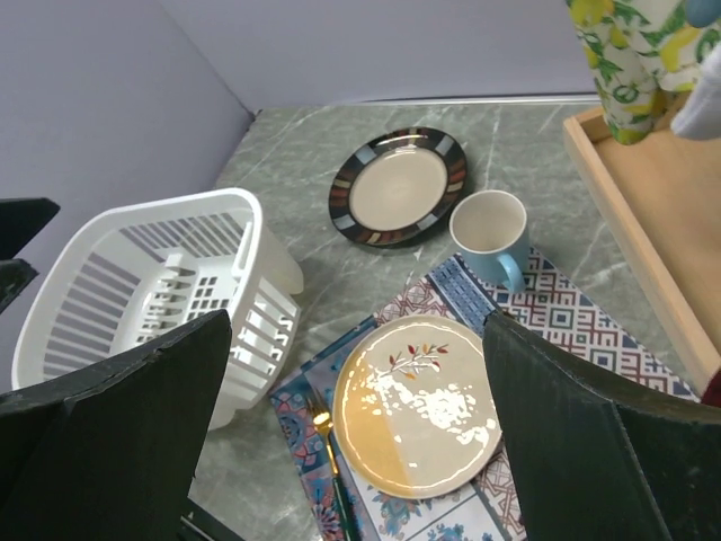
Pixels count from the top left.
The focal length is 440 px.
> Between the plate at (x=415, y=397) and the spot at pixel (x=223, y=355), how far is it in metres?
Roughly 0.405 meters in a straight line.
> Depth to the spot at pixel (x=223, y=355), please. Measure in metres.
That's 0.145 meters.
> Estimate the camera's range to the plate at (x=415, y=397). Measure in metres.
Somewhere near 0.517 meters.
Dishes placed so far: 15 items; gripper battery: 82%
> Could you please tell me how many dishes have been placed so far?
15 items
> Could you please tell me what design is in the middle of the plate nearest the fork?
A sprig with red leaves
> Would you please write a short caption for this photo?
Tableware and a white rack on a counter
> Which is at less depth: the spot at pixel (x=586, y=399) or the spot at pixel (x=375, y=455)?
The spot at pixel (x=586, y=399) sits closer.
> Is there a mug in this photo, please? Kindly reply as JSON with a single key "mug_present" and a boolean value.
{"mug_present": true}
